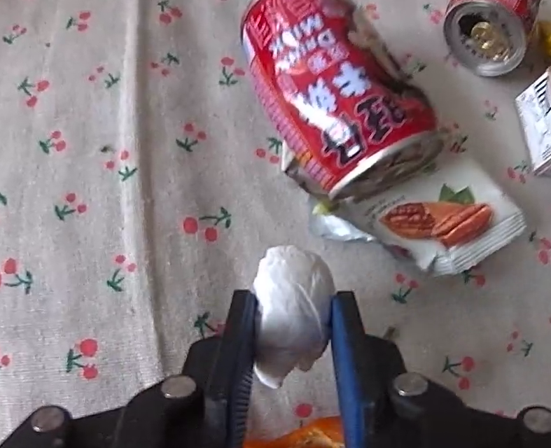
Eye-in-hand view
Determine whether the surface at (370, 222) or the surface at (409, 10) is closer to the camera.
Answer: the surface at (370, 222)
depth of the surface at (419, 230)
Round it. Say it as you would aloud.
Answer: sixteen centimetres
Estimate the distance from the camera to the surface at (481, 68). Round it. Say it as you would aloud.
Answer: twenty-one centimetres
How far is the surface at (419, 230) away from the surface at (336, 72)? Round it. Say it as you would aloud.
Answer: seven centimetres
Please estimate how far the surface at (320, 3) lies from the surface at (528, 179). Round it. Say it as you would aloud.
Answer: fourteen centimetres
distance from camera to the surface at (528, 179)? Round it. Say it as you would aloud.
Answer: twenty centimetres
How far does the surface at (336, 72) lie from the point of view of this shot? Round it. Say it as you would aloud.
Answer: thirteen centimetres
